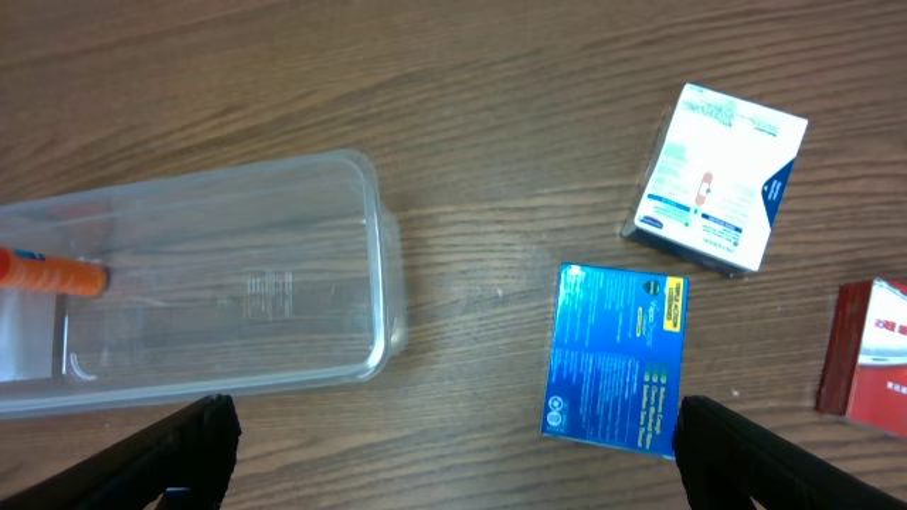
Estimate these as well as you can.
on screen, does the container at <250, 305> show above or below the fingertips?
Above.
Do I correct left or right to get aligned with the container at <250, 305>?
Left.
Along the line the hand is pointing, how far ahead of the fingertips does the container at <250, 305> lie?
244 millimeters.
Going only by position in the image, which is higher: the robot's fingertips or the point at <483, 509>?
The robot's fingertips.
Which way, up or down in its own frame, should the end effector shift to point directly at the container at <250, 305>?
Down.
